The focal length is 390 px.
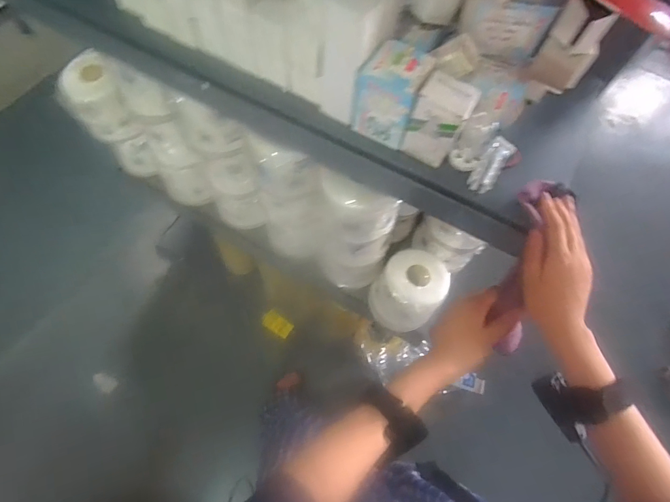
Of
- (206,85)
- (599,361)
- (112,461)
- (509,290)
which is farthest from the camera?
(112,461)

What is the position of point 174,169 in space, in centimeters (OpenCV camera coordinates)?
(-35.6, -18.2, 88.3)

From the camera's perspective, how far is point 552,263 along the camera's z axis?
0.413 meters

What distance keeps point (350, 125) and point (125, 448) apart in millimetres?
1460

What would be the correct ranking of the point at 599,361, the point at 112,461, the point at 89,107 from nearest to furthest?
1. the point at 599,361
2. the point at 89,107
3. the point at 112,461

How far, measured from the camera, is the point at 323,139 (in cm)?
50.9

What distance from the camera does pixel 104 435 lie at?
4.498 ft

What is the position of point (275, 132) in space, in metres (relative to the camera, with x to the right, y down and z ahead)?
(-0.082, -0.165, 0.551)

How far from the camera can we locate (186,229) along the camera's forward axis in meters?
1.374

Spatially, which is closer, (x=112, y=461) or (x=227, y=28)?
(x=227, y=28)

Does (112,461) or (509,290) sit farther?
(112,461)

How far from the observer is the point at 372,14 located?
37.3cm

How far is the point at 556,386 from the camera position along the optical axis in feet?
1.427

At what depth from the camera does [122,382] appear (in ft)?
4.798

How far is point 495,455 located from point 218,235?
837 millimetres

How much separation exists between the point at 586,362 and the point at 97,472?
5.027 ft

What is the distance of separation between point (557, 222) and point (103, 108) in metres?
0.881

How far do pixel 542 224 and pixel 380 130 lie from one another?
0.204 meters

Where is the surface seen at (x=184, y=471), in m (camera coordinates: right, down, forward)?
(-0.550, 0.805, 1.431)

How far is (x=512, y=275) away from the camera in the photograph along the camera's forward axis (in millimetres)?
454

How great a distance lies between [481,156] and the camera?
17.69 inches

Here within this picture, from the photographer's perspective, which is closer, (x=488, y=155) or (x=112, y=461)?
(x=488, y=155)

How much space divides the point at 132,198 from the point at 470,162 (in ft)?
6.343
